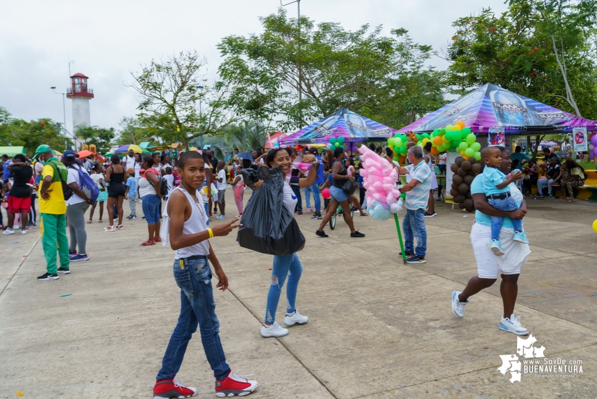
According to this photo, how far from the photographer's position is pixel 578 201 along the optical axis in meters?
13.6

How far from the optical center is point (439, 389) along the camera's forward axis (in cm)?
323

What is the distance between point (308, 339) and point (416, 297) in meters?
1.62

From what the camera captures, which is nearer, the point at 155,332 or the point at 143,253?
the point at 155,332

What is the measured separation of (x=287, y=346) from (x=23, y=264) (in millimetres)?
5670

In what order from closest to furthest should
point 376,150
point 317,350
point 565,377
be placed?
point 565,377
point 317,350
point 376,150

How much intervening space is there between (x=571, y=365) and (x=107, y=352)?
3.61m

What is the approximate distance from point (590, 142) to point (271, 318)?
514 inches

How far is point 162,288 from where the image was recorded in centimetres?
593

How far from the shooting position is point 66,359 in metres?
3.90

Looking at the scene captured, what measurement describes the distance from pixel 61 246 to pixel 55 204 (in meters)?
0.67

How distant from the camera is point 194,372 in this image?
11.8 ft

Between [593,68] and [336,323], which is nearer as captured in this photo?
[336,323]

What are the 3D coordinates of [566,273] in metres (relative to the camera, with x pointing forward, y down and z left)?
(6.06, 0.93, -3.37)

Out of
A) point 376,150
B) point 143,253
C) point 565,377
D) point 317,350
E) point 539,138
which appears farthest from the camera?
point 539,138

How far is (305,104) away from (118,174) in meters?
13.7

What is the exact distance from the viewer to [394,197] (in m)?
6.47

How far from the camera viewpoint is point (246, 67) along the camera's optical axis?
22703mm

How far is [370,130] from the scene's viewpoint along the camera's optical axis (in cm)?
1766

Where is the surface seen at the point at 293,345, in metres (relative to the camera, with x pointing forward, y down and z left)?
(4.07, 1.23, 0.05)

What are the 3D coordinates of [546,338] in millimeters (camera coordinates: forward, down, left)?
(4008, 1156, -2058)

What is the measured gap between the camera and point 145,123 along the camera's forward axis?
22609 mm

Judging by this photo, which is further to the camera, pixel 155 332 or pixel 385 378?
pixel 155 332
